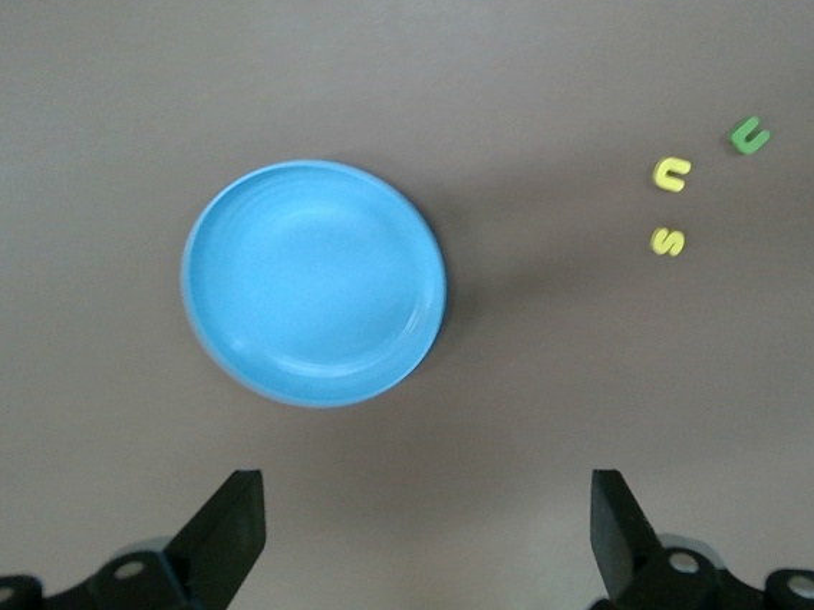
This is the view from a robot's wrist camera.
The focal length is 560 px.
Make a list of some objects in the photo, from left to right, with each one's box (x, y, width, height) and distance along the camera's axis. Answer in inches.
1. blue plate: [182, 161, 264, 245]; 17.4 in
2. yellow letter: [650, 227, 35, 30]; 17.6 in
3. yellow letter: [653, 156, 39, 36]; 16.9 in

